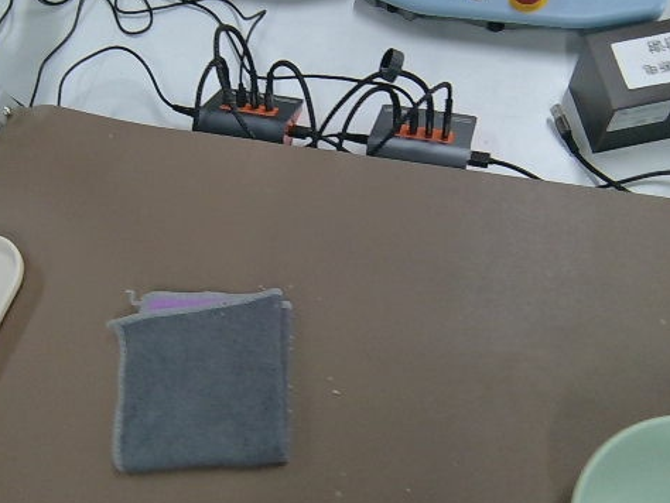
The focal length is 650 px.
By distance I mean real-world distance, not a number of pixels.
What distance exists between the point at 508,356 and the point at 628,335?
8.0cm

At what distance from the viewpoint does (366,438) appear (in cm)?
43.6

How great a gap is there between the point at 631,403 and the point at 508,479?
94 mm

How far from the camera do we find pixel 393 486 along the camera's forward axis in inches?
16.62

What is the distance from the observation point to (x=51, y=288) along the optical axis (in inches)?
20.01

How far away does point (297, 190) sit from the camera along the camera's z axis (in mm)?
520

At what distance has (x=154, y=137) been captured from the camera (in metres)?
0.556

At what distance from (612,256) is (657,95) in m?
0.175

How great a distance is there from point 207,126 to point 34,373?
0.285 meters

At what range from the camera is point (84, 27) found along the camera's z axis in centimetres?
76.2

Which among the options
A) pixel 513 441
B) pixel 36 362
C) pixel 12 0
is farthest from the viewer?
pixel 12 0

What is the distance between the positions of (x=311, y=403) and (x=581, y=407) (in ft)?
0.584

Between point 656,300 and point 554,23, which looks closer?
point 656,300

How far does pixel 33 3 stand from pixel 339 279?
575 millimetres

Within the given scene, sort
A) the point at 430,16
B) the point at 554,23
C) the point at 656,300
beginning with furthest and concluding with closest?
1. the point at 430,16
2. the point at 554,23
3. the point at 656,300

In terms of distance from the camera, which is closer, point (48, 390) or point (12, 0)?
point (48, 390)

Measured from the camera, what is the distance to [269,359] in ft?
1.485

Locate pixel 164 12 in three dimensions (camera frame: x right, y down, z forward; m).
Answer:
(-0.196, -0.275, 0.756)

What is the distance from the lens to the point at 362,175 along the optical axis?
519 mm

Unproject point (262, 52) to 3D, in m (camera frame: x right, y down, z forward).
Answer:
(-0.079, -0.214, 0.714)

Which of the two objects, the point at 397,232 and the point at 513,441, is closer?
the point at 513,441

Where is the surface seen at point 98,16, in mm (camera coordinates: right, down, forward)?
(-277, -275, 766)

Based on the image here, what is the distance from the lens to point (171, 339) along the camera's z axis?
470mm
